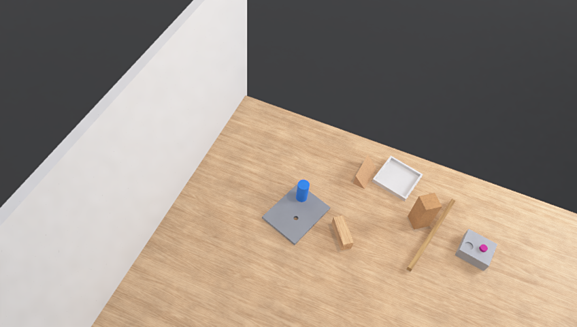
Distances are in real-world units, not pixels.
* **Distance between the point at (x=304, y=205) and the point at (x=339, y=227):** 11 cm
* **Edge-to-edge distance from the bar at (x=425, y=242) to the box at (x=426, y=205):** 1 cm
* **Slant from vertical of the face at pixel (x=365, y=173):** 43°
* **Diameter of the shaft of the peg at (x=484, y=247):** 2 cm
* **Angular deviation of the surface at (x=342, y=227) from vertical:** 90°
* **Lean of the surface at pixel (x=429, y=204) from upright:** 90°
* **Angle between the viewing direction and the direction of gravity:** 36°
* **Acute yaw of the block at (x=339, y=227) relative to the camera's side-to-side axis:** 75°
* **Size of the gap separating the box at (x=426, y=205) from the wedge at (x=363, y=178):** 13 cm
